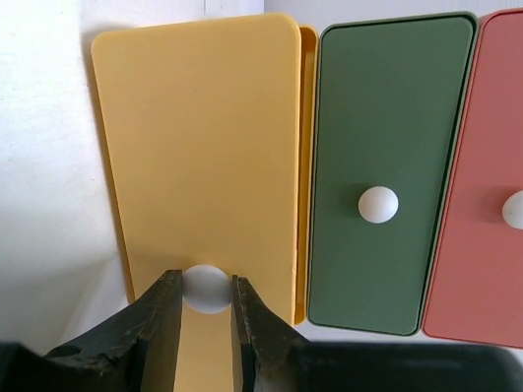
Query: What would you say the width of the white knob at (379,201) is?
1: 4 cm
2: 2 cm
Result: 2
Query: What's the depth of the white knob at (379,201) in this frame?
1: 21 cm
2: 32 cm
Result: 1
